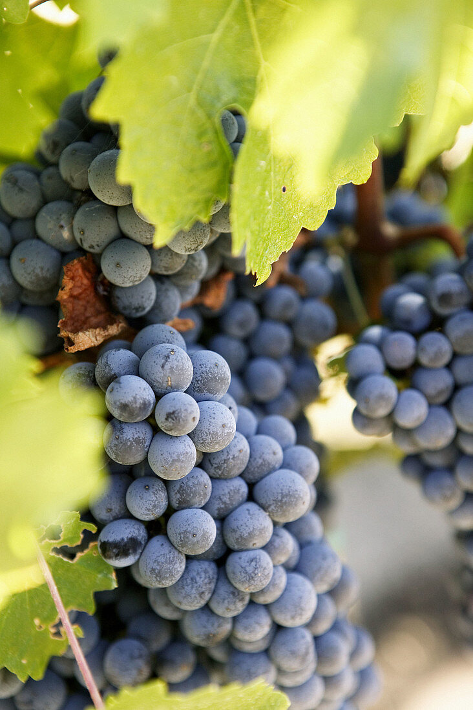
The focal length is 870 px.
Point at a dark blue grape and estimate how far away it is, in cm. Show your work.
Pixel: (282, 495)
Endpoints: (256, 483), (307, 507)
Apparent size = √((307 − 256)² + (507 − 483)²) = 56 px
Actual size ≈ 1.7 cm
Depth = focal length × actual size ÷ apparent size = 870 × 1.7 ÷ 56 = 26.4 cm
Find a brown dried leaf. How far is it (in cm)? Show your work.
Pixel: (86, 307)
Endpoints: (79, 257), (91, 346)
Apparent size = √((91 − 79)² + (346 − 257)²) = 90 px
Actual size ≈ 2.6 cm
Depth = focal length × actual size ÷ apparent size = 870 × 2.6 ÷ 90 = 25.1 cm
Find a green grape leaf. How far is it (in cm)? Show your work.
Pixel: (280, 199)
Endpoints: (233, 241), (371, 141)
Apparent size = √((371 − 233)² + (241 − 141)²) = 170 px
Actual size ≈ 4.5 cm
Depth = focal length × actual size ÷ apparent size = 870 × 4.5 ÷ 170 = 23.0 cm
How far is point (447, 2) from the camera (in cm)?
20.1
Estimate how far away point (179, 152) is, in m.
0.214
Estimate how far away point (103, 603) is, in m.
0.282
